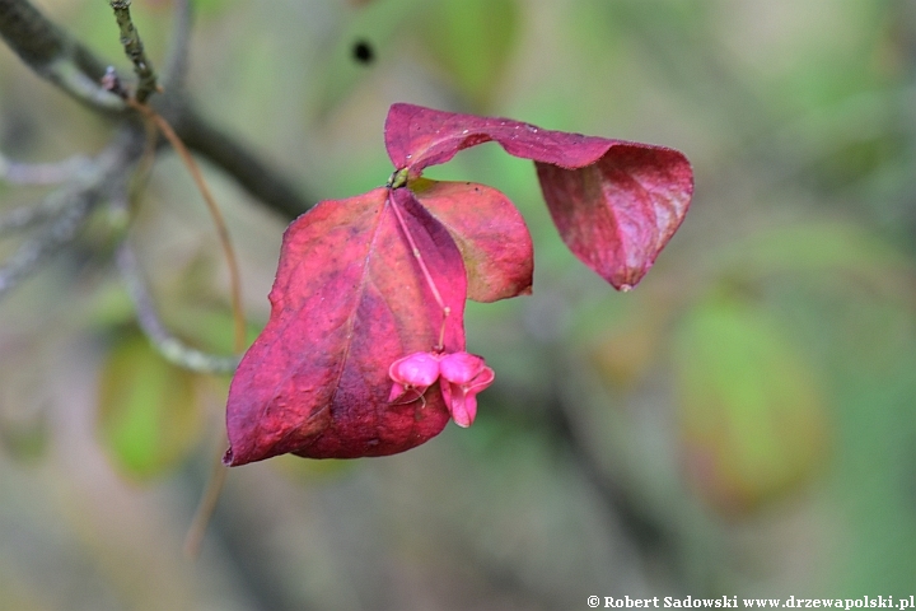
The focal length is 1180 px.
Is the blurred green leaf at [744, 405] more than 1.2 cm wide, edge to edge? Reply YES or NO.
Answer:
YES
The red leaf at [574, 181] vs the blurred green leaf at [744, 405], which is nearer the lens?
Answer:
red leaf
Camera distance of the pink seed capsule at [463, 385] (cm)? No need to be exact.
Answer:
13
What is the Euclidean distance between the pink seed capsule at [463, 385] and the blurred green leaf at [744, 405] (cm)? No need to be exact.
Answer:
13
